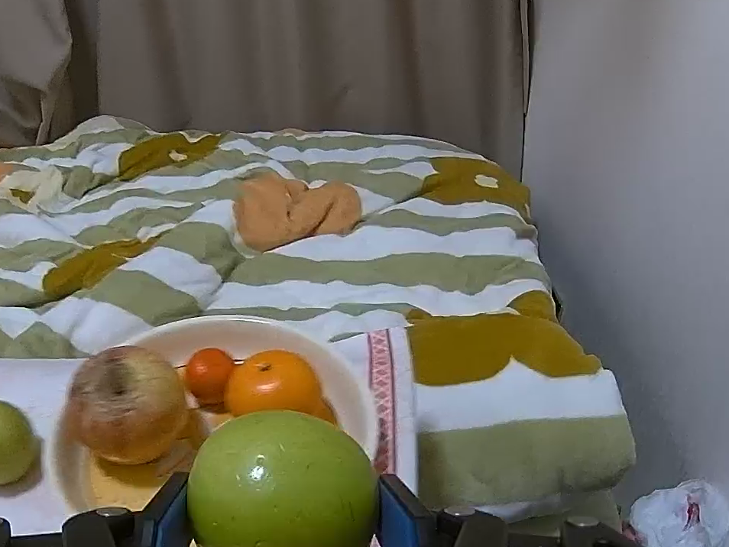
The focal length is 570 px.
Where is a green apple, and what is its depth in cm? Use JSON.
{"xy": [283, 495], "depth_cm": 11.4}
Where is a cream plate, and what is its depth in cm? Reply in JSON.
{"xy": [88, 481], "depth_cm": 33.1}
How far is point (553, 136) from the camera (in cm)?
103.9
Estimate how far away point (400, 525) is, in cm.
11.1
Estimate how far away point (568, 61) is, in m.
0.903
